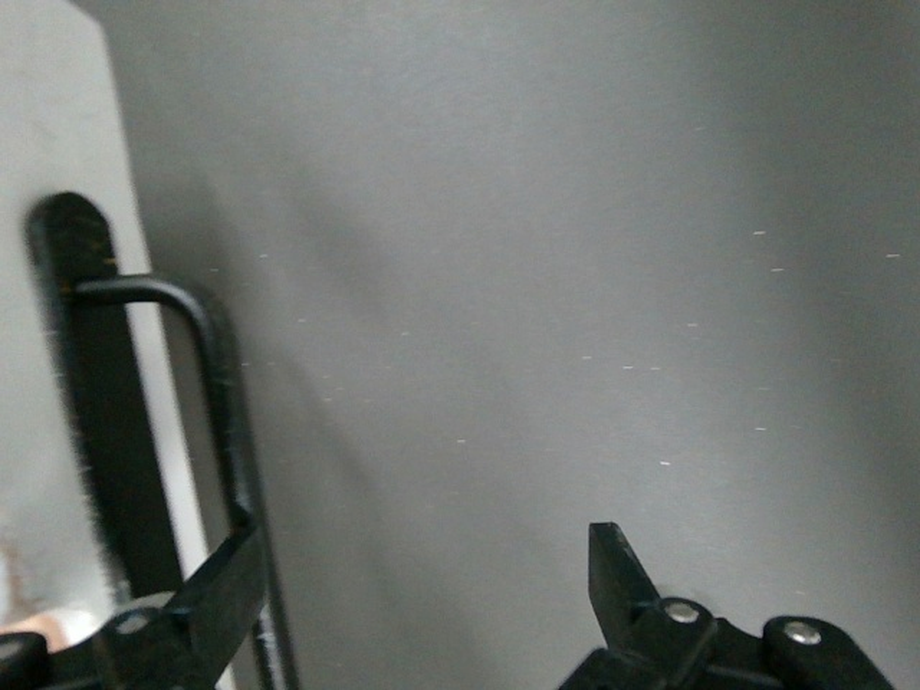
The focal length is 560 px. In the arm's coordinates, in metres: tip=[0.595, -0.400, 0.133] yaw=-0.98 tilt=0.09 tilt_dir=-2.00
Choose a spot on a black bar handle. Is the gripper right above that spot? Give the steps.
Black bar handle: pixel (216, 360)
Spot straight below the gripper: (433, 421)
Offset right in the picture: about -0.054 m
Offset up in the picture: about 0.064 m
Picture right, in the arm's axes = (cos(yaw), sin(yaw)) = (cos(-0.98), sin(-0.98)) = (0.557, -0.830)
Picture up, in the arm's axes = (-sin(yaw), cos(yaw)) = (0.830, 0.557)
Move = offset right * picture right + offset up * picture up = -0.054 * (0.557, -0.830) + 0.064 * (0.830, 0.557) = (0.023, 0.080) m
New position = tip + move = (0.595, -0.400) + (0.023, 0.080) = (0.618, -0.320) m
Distance to move = sqrt(0.023^2 + 0.080^2) = 0.083 m
Lined up (within 0.02 m)? 0.083 >= 0.02, so no
